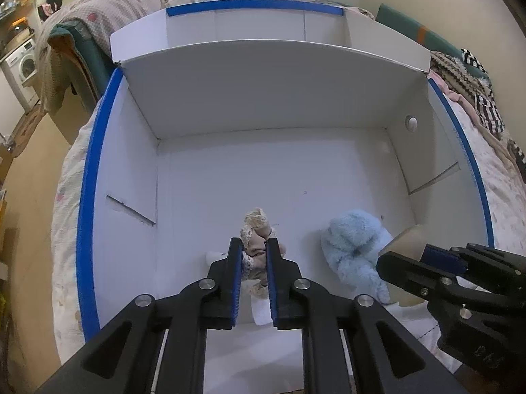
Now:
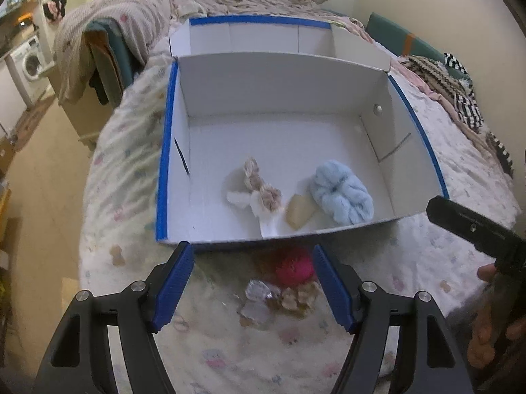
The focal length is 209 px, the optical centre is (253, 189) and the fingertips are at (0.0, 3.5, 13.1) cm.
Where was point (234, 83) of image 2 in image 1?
[210, 89]
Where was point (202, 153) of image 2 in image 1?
[172, 192]
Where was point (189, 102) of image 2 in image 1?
[151, 120]
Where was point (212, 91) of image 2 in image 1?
[180, 104]
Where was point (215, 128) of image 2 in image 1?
[191, 153]
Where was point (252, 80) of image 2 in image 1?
[236, 84]
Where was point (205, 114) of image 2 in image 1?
[180, 134]
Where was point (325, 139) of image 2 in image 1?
[341, 165]
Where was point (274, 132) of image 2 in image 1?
[273, 158]
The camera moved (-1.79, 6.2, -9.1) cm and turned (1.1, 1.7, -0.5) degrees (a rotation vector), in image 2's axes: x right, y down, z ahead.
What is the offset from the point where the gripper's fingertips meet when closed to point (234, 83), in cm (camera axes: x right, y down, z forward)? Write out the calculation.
Match in image 1: (210, 89)
Lens distortion: large, but it has little effect on this depth
Without the rotation = (210, 89) rotated by (-1.1, -1.7, 0.5) degrees = (205, 93)
Shift in x = 205 - 234 = -29 px
Pixels from centre = 205 - 253 = -48 px
Depth = (focal length · move right - pixels from centre · move ahead) / shift = (209 · (-1.79) - (-48) · (-9.1)) / (-29) = (-374.11 - 436.8) / (-29) = -810.91 / (-29) = 28.0 cm
Right of the camera ≈ -2.8 cm
Down from the camera ≈ -15.7 cm
From the fingertips = (right, down, depth) - fingertips = (-2.8, -15.7, 28.0) - (0.0, 3.5, 13.1) = (-2.8, -19.2, 14.9) cm
Between the fingers? no
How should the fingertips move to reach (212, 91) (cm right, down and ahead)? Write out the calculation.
Match in image 1: (180, 104)
Lens distortion: large, but it has little effect on this depth
Without the rotation = (180, 104) rotated by (-1.1, -1.7, 0.5) degrees = (174, 107)
Shift in x = 174 - 212 = -38 px
Pixels from centre = 174 - 253 = -79 px
Depth = (focal length · move right - pixels from centre · move ahead) / shift = (209 · (-1.79) - (-79) · (-9.1)) / (-38) = (-374.11 - 718.9) / (-38) = -1093.01 / (-38) = 28.8 cm
Right of the camera ≈ -6.3 cm
Down from the camera ≈ -14.8 cm
From the fingertips = (right, down, depth) - fingertips = (-6.3, -14.8, 28.8) - (0.0, 3.5, 13.1) = (-6.3, -18.3, 15.7) cm
Between the fingers? no
